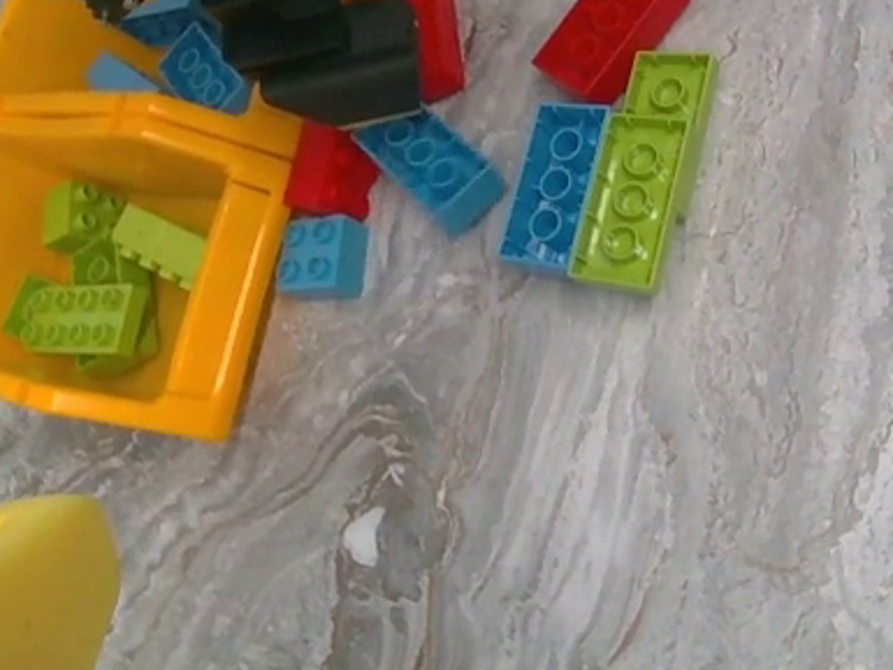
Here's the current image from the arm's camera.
* **L/R of the long lime green lego @ (636, 184) w.r.t. gripper:** right
* **sideways move to the small blue brick @ (543, 228):** left 0.7 centimeters
* **the long lime green lego @ (636, 184) observed depth:** 32.4 centimeters
